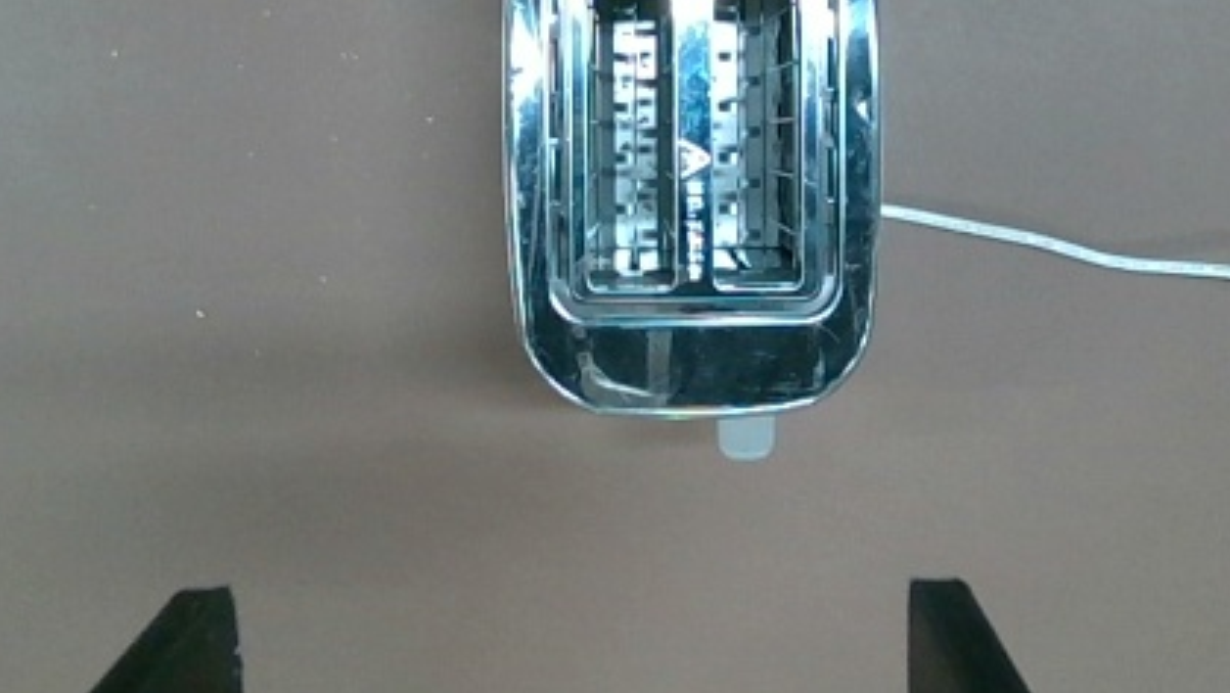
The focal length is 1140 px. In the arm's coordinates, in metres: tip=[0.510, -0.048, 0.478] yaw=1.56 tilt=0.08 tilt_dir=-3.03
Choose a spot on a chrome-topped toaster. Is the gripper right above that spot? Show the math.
Chrome-topped toaster: pixel (694, 157)
Spot straight below the gripper: (624, 309)
Error right in the picture ≈ 0.029 m
Error up in the picture ≈ 0.062 m
Picture right, in the arm's axes = (cos(yaw), sin(yaw)) = (cos(1.56), sin(1.56)) = (0.011, 1.000)
Picture up, in the arm's axes = (-sin(yaw), cos(yaw)) = (-1.000, 0.011)
Move = error right × picture right + error up × picture up = 0.029 × (0.011, 1.000) + 0.062 × (-1.000, 0.011) = (-0.062, 0.030) m
Target = tip + move = (0.510, -0.048) + (-0.062, 0.030) = (0.448, -0.018) m
Length of the move = √((-0.062)² + 0.030²) = 0.069 m
Lined up (within 0.02 m)? 0.069 ≥ 0.02, so no
